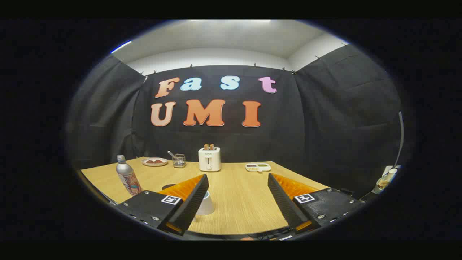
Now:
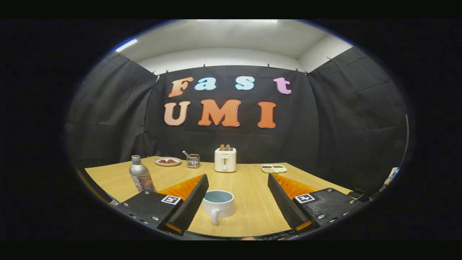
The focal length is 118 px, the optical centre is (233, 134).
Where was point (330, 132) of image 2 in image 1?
[316, 130]
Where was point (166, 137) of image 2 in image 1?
[153, 138]
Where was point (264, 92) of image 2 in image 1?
[249, 92]
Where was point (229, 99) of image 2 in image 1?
[213, 99]
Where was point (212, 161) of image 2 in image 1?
[197, 160]
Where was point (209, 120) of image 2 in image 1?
[194, 120]
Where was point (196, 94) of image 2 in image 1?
[181, 94]
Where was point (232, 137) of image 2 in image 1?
[216, 136]
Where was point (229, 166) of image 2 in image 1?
[213, 165]
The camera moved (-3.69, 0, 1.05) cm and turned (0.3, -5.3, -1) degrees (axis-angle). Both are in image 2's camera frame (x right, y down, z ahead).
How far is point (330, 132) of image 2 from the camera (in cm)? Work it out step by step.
Same point in image 1: (316, 130)
Lens distortion: too large to triangulate
Depth ~ 75.2 cm
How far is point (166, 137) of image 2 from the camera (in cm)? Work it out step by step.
Same point in image 1: (153, 138)
Lens distortion: too large to triangulate
Depth ~ 97.0 cm
